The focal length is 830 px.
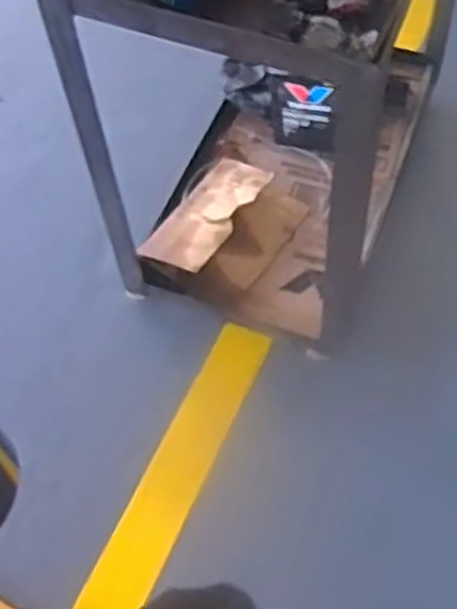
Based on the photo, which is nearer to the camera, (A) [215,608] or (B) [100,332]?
(A) [215,608]

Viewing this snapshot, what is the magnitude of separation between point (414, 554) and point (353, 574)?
123mm

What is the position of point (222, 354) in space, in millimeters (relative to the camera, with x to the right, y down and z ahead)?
(-9, 93, 1711)

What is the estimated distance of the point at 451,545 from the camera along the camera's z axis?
5.394 ft

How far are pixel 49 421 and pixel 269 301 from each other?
472 millimetres

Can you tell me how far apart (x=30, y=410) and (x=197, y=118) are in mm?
691

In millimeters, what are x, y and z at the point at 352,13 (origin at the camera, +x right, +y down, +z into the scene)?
(148, -349, 953)

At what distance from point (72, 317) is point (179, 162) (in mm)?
401

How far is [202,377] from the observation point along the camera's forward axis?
1704 millimetres

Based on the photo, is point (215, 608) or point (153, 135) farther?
point (153, 135)

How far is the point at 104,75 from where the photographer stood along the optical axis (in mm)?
1715

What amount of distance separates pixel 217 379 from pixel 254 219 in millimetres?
332

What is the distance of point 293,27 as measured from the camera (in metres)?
0.96

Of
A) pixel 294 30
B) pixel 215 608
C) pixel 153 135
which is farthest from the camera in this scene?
pixel 153 135

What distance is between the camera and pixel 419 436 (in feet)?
5.55

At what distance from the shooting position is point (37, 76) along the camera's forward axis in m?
2.00

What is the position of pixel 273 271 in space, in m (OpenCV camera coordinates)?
(0.093, -0.070, 1.708)

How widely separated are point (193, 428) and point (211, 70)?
76.3cm

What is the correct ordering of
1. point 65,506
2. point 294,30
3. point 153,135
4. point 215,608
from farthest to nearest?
point 153,135, point 65,506, point 294,30, point 215,608

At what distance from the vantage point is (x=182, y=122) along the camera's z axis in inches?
72.00

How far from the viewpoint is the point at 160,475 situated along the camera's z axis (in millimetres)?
1629

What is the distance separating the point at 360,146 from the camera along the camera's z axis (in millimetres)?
1031

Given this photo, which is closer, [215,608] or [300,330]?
[215,608]
